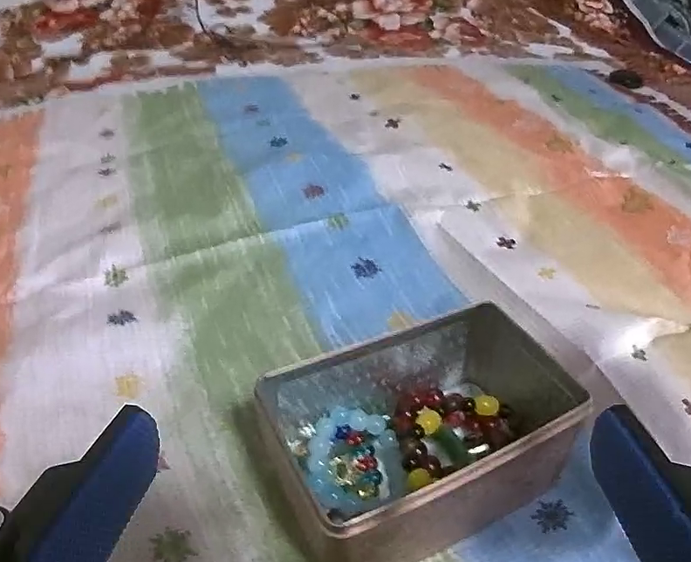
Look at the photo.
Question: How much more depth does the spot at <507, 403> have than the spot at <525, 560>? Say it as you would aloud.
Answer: sixty millimetres

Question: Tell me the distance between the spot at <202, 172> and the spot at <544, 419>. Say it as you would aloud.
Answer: four hundred millimetres

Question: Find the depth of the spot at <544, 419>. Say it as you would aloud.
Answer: two hundred sixty-four millimetres

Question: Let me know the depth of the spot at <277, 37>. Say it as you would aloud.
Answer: nine hundred nine millimetres

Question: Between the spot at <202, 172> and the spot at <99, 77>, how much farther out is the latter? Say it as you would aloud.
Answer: two hundred six millimetres

